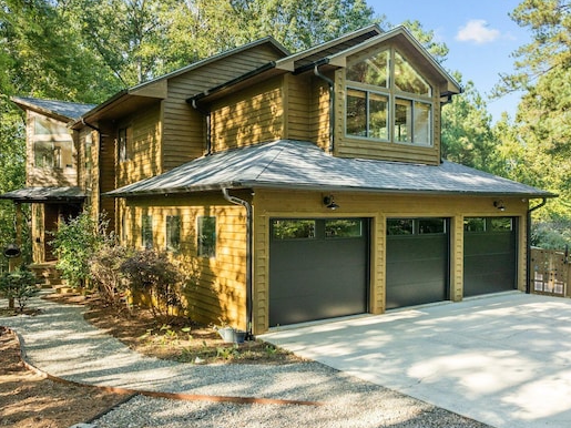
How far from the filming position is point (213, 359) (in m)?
6.24

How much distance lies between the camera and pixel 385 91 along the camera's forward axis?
9.83 metres

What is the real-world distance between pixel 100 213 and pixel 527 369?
11706mm

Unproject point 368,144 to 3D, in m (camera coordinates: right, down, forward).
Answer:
(1.82, -1.52, 9.61)

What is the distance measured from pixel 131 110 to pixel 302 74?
18.2 feet

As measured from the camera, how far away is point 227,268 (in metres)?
7.70

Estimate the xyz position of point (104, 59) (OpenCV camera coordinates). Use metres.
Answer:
(-10.57, -9.05, 25.27)

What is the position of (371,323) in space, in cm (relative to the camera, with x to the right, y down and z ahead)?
(161, 203, 830)

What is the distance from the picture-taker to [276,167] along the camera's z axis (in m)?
7.51

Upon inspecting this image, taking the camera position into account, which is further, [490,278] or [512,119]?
[512,119]

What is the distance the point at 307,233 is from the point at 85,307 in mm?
6063

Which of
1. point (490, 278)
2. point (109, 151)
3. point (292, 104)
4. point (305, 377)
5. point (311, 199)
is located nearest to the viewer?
point (305, 377)

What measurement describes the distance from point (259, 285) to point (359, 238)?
2557mm

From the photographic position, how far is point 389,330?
775 centimetres

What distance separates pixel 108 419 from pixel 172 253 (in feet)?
17.5

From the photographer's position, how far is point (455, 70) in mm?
28662

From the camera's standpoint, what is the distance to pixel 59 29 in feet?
64.9

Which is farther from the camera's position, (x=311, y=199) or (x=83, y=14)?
(x=83, y=14)

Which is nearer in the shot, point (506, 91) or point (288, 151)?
point (288, 151)

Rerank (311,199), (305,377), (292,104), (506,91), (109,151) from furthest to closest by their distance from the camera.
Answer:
(506,91)
(109,151)
(292,104)
(311,199)
(305,377)

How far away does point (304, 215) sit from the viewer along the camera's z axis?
7.80m

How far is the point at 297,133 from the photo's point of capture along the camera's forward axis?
959cm

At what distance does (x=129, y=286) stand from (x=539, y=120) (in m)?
20.2
